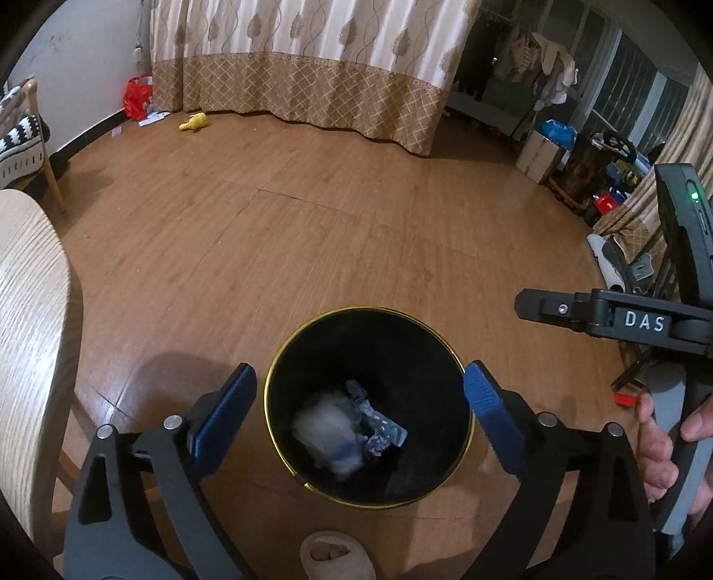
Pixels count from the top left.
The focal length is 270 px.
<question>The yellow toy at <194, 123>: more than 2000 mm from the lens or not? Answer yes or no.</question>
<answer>no</answer>
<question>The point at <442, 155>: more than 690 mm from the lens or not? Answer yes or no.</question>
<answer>yes</answer>
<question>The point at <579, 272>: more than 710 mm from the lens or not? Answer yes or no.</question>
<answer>yes</answer>
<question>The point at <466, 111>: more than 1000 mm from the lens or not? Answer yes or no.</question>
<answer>yes</answer>
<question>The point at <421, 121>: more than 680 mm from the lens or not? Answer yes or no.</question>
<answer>yes</answer>
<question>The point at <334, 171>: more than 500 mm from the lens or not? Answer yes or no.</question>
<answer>yes</answer>
